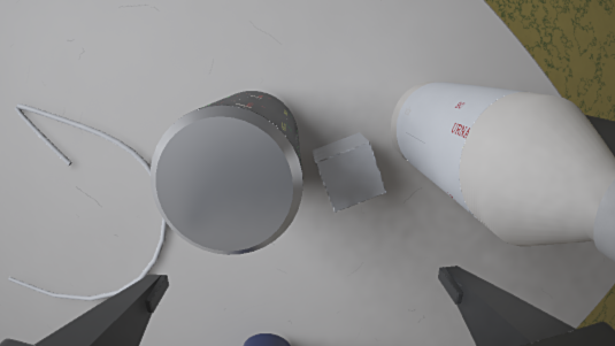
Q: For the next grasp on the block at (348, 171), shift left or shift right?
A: Right
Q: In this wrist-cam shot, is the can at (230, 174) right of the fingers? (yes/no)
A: No
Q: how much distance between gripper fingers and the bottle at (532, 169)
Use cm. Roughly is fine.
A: Around 9 centimetres
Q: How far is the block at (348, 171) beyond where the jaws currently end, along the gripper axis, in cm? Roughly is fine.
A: Around 11 centimetres
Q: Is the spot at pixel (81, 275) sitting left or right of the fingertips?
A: Left
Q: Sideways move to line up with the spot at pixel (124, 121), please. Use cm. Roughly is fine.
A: Left: 14 centimetres
